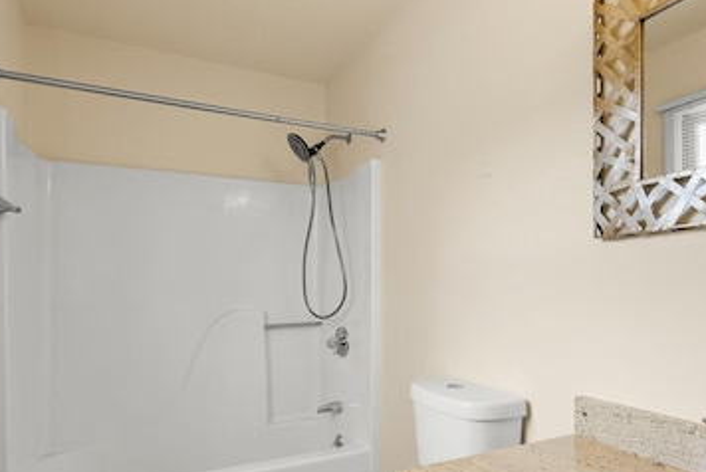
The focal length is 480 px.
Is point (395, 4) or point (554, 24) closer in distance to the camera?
point (554, 24)

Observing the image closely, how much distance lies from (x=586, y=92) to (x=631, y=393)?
744 mm

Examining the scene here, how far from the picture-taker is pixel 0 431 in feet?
5.49

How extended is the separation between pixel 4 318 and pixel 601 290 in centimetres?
195

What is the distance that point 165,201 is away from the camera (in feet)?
8.29

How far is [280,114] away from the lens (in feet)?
9.37

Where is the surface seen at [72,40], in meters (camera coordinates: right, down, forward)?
(-1.32, -0.90, 2.48)

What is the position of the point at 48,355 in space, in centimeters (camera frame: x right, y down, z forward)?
(-138, 56, 221)

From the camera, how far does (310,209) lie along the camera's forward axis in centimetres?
278

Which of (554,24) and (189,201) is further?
(189,201)

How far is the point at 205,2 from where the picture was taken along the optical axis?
7.18 feet

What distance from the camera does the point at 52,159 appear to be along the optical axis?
7.86 feet

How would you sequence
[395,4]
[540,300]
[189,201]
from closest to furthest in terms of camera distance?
[540,300]
[395,4]
[189,201]

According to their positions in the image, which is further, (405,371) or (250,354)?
(250,354)

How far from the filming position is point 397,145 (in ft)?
6.86

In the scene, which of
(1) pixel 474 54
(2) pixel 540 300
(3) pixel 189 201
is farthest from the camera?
(3) pixel 189 201

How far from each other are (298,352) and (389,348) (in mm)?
828

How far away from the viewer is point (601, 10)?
1.18 metres

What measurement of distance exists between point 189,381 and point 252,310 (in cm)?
49

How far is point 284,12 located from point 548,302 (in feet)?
5.64

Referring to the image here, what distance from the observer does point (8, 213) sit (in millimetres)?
1837

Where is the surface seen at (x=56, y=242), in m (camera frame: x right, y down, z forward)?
(-1.36, 0.05, 2.31)

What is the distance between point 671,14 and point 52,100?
8.22ft
